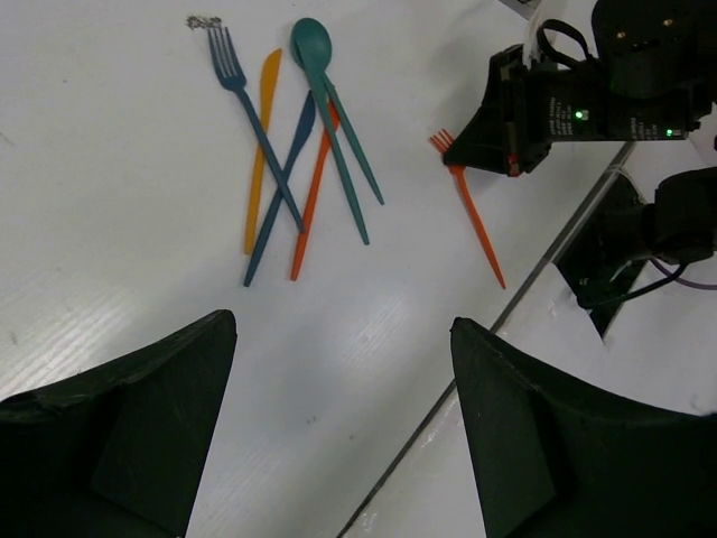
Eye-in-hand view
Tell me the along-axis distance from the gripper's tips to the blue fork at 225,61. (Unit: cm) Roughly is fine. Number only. 28
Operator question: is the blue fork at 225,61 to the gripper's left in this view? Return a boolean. True
